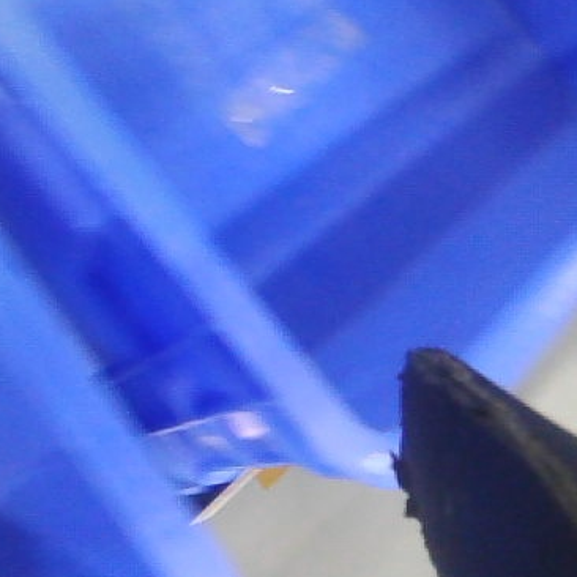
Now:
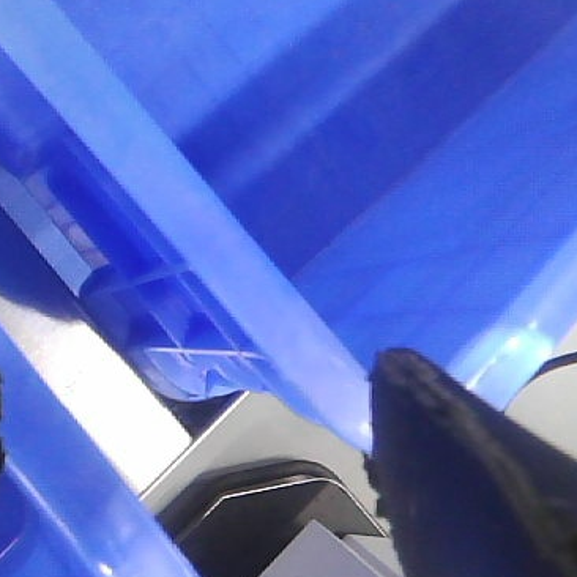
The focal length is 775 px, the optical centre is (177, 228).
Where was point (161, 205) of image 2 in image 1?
[195, 277]
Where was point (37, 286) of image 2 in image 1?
hidden
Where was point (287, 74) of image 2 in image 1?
[264, 216]
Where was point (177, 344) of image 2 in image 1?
[182, 422]
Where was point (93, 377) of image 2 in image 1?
hidden
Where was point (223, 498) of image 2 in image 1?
out of view
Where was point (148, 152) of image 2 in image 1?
[187, 237]
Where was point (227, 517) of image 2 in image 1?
out of view
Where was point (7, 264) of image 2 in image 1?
hidden
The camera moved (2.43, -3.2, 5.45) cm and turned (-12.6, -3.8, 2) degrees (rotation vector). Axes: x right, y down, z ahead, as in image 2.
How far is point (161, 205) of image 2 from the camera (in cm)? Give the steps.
In image 1: (195, 277)
Lens distortion: small
Corrected for the turn = (195, 277) rotated by (12.6, 3.8, -2) degrees = (246, 104)
Disparity in y = 104 - 205 = -101 px
Pixels from centre = 104 - 228 = -124 px
Depth = (focal length · move down - pixels from centre · move ahead) / disparity = (775 · (-3.2) - (-124) · 5.45) / (-101) = (-2480 - (-675.8)) / (-101) = -1804.2 / (-101) = 17.9 cm
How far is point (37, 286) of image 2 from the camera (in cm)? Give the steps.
In image 1: hidden, so can't triangulate
Depth ≈ 32.2 cm
